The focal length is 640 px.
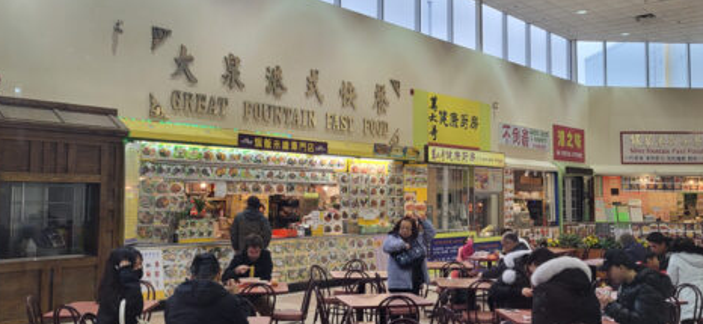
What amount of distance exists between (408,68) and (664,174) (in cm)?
998

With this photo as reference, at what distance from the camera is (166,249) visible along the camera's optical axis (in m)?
9.15

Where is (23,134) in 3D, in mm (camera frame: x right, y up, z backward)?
(-3914, 326, -7754)

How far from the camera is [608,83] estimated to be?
19.5 m

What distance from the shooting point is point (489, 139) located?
50.7 feet

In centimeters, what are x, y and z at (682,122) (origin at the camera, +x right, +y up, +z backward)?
(998, 118, -1920)

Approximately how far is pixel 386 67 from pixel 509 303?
7.50 m

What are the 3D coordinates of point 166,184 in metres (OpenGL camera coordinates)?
(-2.67, -0.33, -9.36)

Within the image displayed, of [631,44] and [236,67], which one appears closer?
[236,67]

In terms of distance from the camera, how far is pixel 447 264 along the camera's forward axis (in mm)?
8917

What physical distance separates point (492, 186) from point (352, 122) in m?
4.97

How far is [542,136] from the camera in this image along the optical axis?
1724 cm

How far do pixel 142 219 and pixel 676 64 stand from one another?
17.1m

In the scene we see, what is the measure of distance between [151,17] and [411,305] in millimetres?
5859

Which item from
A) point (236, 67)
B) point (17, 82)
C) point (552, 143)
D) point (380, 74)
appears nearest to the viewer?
point (17, 82)

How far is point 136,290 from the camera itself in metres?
4.53

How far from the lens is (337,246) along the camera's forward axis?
1158 cm

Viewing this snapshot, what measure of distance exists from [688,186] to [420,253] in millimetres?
14883

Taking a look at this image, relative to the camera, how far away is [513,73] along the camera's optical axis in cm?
1636

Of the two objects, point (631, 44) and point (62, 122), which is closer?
point (62, 122)

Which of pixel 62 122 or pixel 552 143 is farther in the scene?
pixel 552 143

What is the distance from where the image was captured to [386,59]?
504 inches

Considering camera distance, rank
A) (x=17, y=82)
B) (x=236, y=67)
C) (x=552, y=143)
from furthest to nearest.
(x=552, y=143) → (x=236, y=67) → (x=17, y=82)
